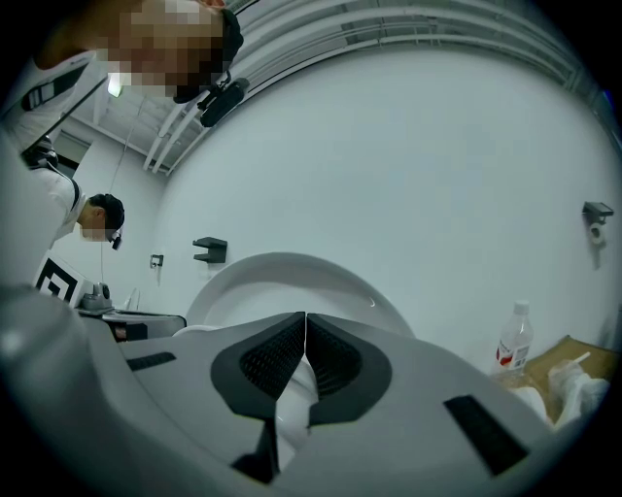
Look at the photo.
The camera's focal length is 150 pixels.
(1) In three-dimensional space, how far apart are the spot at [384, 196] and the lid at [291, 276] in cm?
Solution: 34.6
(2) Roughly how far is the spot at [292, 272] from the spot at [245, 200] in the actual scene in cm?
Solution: 57.1
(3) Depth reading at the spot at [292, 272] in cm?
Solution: 17.8
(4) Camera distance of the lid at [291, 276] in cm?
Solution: 18.1
